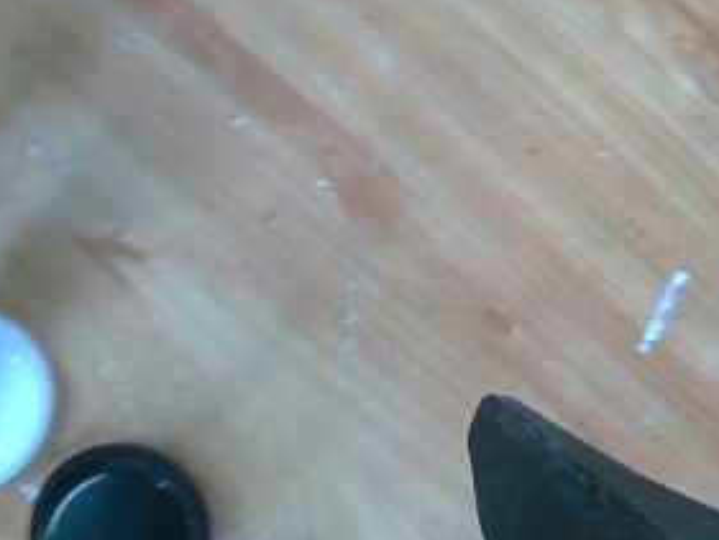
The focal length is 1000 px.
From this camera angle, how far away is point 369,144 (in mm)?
289

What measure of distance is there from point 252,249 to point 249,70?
5.2 centimetres

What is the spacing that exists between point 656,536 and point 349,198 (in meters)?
0.198

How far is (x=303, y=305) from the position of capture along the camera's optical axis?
0.283 meters

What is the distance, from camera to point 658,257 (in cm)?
29.9

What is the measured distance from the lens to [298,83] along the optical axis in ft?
0.944

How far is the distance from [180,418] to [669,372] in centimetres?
14.0

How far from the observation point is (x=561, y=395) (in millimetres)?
292

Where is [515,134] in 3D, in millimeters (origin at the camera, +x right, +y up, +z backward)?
(44, 39, -296)

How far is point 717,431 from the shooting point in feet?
0.978

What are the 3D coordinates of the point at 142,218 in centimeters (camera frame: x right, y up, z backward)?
(-6.2, 1.4, -27.8)

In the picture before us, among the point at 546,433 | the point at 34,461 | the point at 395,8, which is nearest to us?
the point at 546,433

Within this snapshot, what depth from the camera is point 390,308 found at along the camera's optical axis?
0.940ft

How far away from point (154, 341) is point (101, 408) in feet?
0.079

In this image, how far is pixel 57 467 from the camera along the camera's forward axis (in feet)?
0.881

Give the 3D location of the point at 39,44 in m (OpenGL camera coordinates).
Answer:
(-0.092, 0.065, -0.277)

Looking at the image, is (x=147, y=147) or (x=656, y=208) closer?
(x=147, y=147)

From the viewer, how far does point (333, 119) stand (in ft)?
0.946

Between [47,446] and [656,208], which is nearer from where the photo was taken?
[47,446]

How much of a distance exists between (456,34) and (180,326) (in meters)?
0.116

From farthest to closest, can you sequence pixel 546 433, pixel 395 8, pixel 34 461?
pixel 395 8 → pixel 34 461 → pixel 546 433

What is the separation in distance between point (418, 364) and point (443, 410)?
1.5 cm

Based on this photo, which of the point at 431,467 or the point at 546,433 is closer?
the point at 546,433
